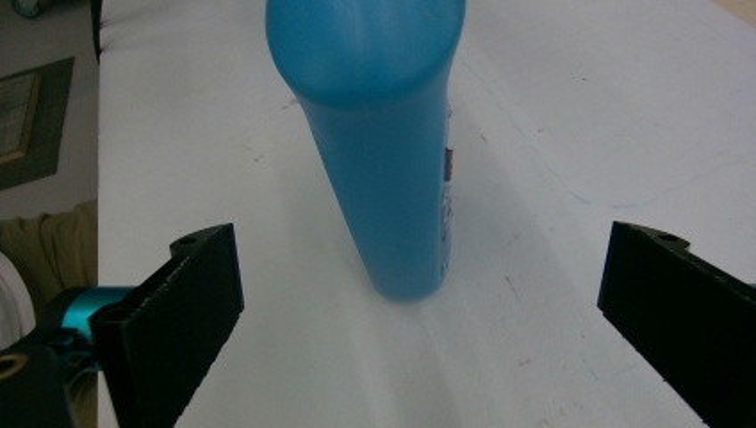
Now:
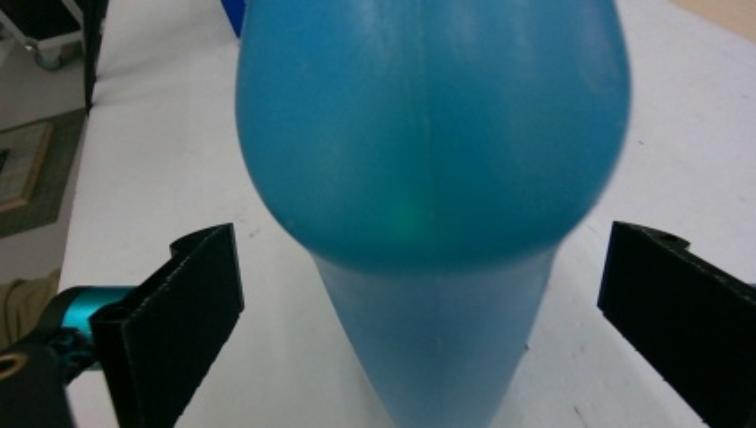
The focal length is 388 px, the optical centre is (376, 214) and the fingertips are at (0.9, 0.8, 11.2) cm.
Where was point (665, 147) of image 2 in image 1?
[604, 83]
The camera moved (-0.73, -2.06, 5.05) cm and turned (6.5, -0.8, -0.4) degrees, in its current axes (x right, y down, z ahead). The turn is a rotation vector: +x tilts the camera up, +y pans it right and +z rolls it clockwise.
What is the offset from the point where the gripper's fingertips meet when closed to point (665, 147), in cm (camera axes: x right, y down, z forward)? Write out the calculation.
Match in image 1: (604, 83)
Lens distortion: small
Without the rotation = (604, 83) rotated by (-6.5, 0.8, 0.4) degrees = (605, 131)
Disparity in x = 605 − 665 = -60 px
Pixels from centre = 605 − 376 = 229 px
Depth = (focal length × move right − pixels from centre × move ahead) / disparity = (388 × (-0.73) − 229 × 5.05) / (-60) = (-283.24 − 1156.45) / (-60) = -1439.69 / (-60) = 24.0 cm
Right of the camera ≈ 18.1 cm
Down from the camera ≈ -4.2 cm
Offset = (right, down, depth) − fingertips = (18.1, -4.2, 24.0) − (0.9, 0.8, 11.2) = (17.2, -5.0, 12.8) cm
Between the fingers? no
